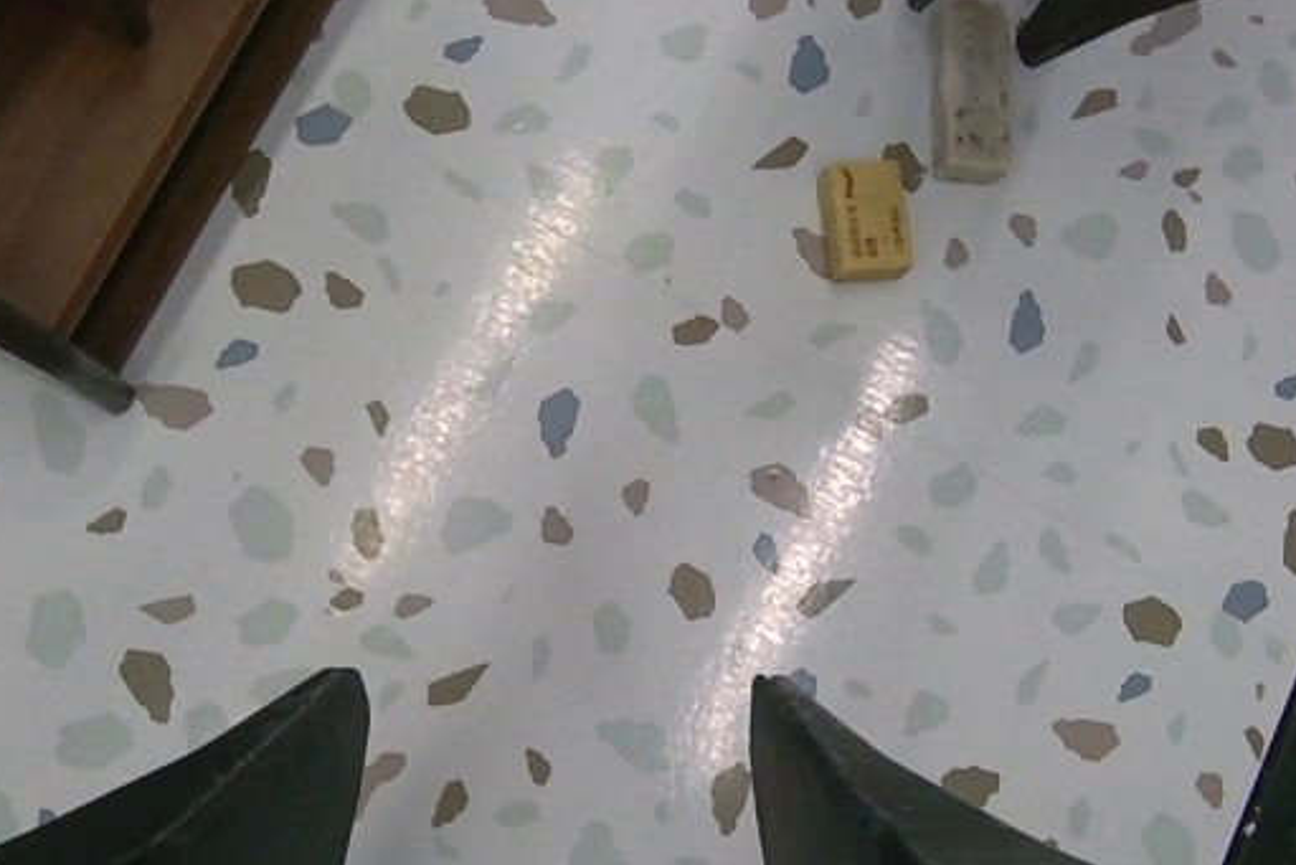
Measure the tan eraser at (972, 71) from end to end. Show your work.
True size ≈ 5.5 cm
Endpoints: (972, 1), (972, 181)
Apparent size = 181 − 1 = 180 px
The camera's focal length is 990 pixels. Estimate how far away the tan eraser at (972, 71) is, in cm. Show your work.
Depth = focal length × true size ÷ apparent size = 990 × 5.5 ÷ 180 = 30.2 cm
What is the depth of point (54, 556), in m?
0.26
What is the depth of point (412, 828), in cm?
26.1
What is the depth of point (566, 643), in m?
0.27
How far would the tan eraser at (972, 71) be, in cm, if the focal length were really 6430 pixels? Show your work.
Depth = focal length × true size ÷ apparent size = 6430 × 5.5 ÷ 180 = 196.5 cm
